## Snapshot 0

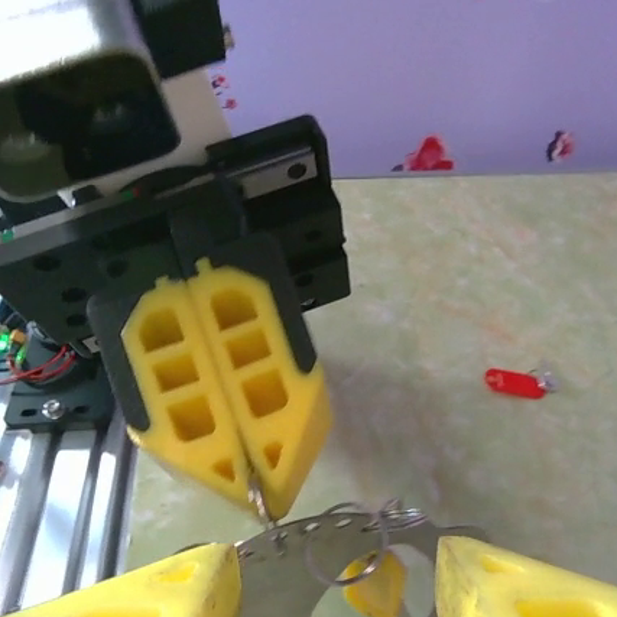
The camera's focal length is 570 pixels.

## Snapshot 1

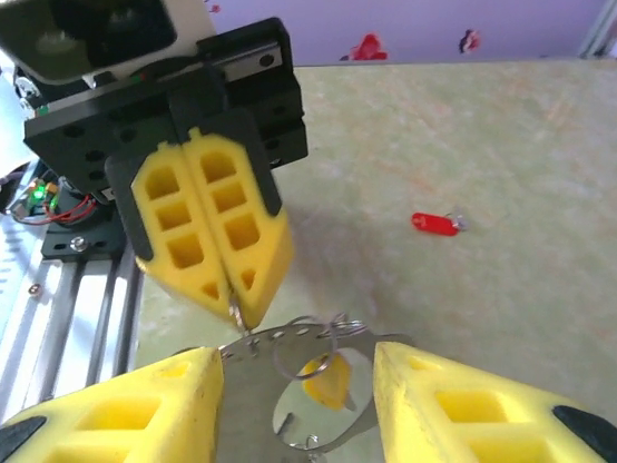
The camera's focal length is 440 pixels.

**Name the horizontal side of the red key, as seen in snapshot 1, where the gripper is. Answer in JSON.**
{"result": "left"}

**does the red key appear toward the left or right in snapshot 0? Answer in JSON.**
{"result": "right"}

